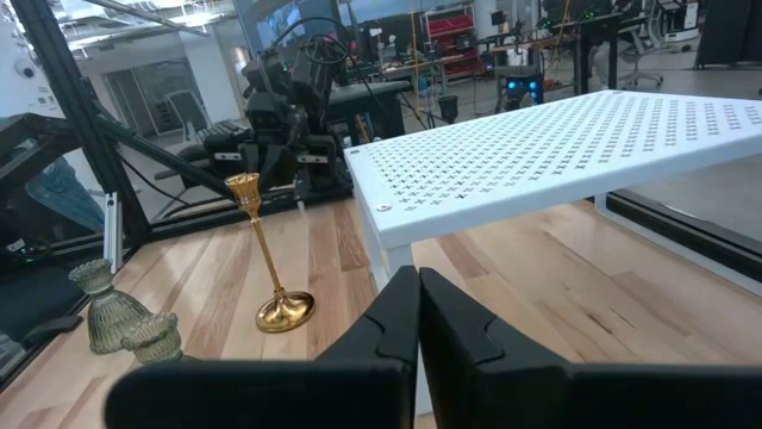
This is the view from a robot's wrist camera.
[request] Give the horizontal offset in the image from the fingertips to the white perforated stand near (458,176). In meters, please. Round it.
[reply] right 0.04 m
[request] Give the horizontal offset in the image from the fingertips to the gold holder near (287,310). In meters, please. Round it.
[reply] left 0.11 m
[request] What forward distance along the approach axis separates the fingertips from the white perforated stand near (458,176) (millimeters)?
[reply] 169 mm
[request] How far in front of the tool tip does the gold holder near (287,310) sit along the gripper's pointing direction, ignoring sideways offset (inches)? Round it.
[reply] 10 in
